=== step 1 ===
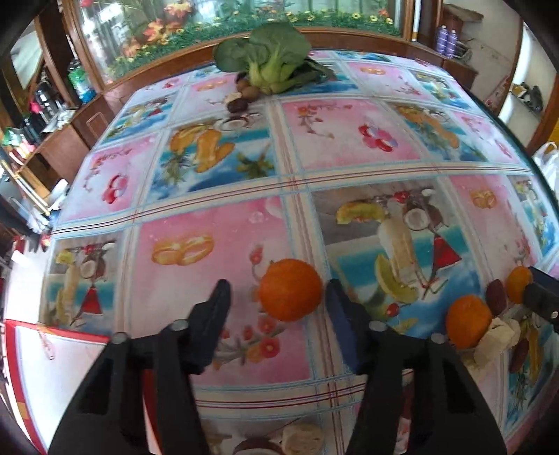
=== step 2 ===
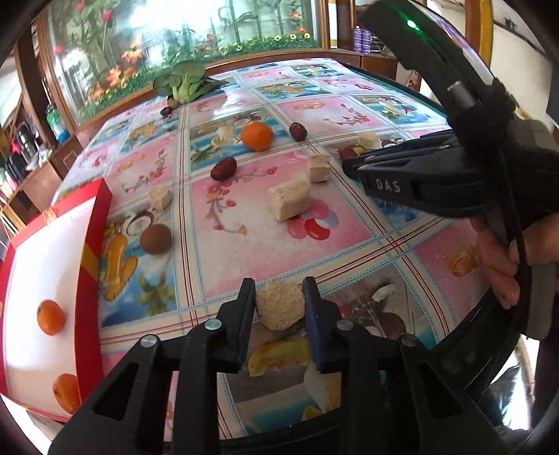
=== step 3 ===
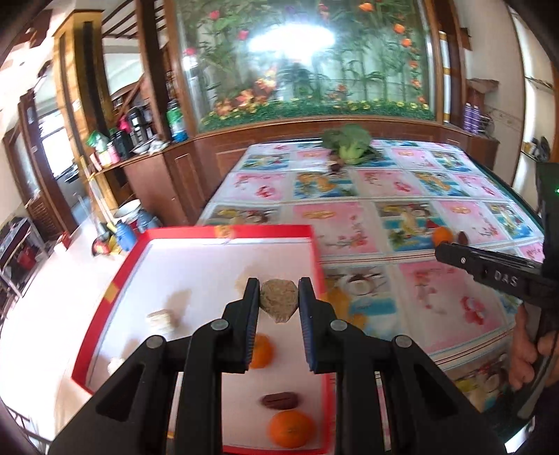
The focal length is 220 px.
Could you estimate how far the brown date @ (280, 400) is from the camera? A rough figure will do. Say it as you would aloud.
Thirteen centimetres
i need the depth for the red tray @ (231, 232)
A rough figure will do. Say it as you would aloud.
Thirty centimetres
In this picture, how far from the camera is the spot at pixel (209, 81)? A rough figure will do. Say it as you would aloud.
One hundred fourteen centimetres
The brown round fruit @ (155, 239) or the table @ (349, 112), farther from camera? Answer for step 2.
The table
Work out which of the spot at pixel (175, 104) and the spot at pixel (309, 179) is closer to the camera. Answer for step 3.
The spot at pixel (309, 179)
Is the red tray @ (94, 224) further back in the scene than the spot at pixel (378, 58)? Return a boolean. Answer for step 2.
False
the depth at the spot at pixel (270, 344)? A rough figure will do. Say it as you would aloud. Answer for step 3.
Seventeen centimetres
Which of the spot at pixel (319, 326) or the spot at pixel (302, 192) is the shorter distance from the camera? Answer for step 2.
The spot at pixel (319, 326)
